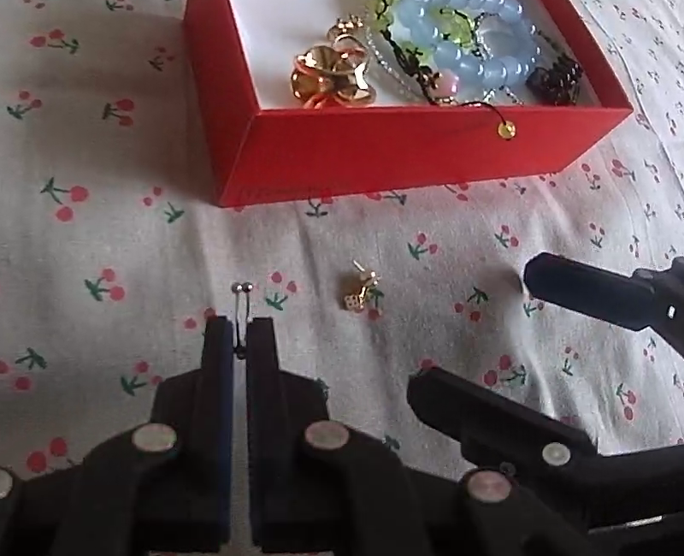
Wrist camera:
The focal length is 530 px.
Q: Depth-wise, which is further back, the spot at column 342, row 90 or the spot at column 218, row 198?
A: spot at column 218, row 198
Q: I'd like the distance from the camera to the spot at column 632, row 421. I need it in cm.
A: 20.9
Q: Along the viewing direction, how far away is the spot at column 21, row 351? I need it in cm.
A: 12.8
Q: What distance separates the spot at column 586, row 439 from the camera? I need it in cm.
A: 11.5
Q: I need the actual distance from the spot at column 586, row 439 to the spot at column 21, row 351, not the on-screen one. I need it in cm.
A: 15.1
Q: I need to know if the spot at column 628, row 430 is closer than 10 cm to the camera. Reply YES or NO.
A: NO
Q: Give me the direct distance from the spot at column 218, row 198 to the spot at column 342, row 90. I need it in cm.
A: 5.7
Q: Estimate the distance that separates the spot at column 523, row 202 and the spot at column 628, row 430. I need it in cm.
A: 11.6
